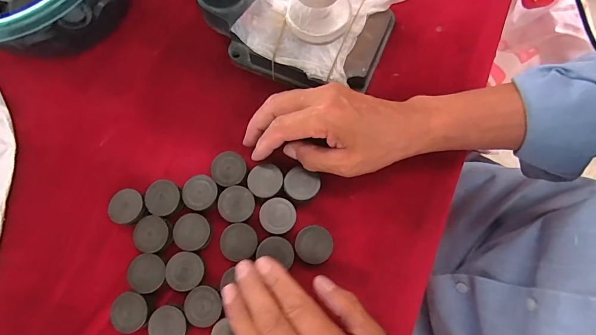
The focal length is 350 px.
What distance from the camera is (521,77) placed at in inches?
11.81

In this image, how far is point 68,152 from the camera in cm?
34.8

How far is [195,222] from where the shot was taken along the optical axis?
0.311 meters

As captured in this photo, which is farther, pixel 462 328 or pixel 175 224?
pixel 462 328

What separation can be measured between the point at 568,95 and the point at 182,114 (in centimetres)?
34.6

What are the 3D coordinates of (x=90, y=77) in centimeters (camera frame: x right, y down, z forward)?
(-21.8, -9.5, 36.3)

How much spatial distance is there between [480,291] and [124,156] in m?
0.381

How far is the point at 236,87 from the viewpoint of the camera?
1.170 feet

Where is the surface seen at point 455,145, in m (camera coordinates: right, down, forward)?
(0.136, -0.019, 0.299)

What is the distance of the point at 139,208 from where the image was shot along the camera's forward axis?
1.046 ft

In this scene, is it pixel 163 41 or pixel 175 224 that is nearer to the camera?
pixel 175 224

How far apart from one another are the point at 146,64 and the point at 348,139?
23.6 centimetres

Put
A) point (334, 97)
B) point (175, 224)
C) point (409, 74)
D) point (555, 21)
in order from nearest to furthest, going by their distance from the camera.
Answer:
point (334, 97) → point (175, 224) → point (409, 74) → point (555, 21)

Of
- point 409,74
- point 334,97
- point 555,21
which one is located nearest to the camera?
point 334,97

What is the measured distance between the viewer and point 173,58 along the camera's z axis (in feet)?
1.200

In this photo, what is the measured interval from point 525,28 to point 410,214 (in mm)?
543

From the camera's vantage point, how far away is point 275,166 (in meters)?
0.322

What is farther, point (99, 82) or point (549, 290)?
point (99, 82)

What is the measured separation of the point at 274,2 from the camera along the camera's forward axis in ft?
1.106

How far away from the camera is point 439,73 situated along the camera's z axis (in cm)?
35.5

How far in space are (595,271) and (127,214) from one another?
0.379 meters

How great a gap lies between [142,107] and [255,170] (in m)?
0.142

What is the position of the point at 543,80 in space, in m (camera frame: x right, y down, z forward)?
(0.207, -0.073, 0.291)
